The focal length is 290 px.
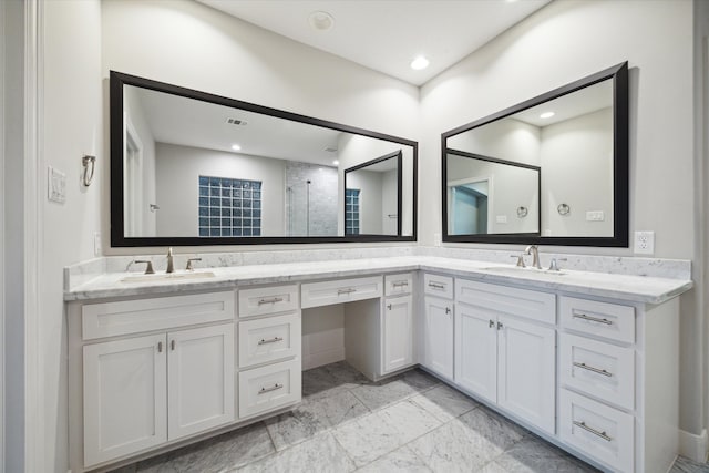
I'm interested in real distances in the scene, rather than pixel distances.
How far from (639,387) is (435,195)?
2.00 meters

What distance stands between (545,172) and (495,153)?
46 cm

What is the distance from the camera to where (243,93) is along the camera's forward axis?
7.01 ft

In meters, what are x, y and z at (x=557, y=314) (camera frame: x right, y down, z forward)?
(1.01, 0.39, 1.46)

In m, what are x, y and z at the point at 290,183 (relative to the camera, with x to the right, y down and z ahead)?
(-0.50, -0.42, 2.29)

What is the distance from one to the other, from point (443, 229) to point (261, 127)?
1.82 m

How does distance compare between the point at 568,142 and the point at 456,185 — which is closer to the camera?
the point at 568,142

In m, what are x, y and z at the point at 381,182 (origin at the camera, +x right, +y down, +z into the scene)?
(0.26, -0.52, 2.83)

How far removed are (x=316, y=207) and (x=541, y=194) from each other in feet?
5.51

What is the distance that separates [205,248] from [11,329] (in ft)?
3.69

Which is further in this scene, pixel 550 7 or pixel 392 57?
pixel 392 57

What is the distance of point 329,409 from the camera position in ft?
6.15

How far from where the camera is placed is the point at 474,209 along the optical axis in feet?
8.36

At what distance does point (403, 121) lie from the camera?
9.75 feet

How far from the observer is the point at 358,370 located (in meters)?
2.39

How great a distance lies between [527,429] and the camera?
1646 mm

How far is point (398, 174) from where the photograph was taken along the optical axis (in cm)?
293

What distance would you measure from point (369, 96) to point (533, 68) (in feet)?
4.33

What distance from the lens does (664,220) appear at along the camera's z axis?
1519 mm

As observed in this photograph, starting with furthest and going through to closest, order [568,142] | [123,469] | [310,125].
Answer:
[310,125] → [568,142] → [123,469]

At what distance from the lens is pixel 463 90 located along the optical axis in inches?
103

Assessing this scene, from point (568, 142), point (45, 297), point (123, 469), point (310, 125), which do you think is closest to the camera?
point (45, 297)
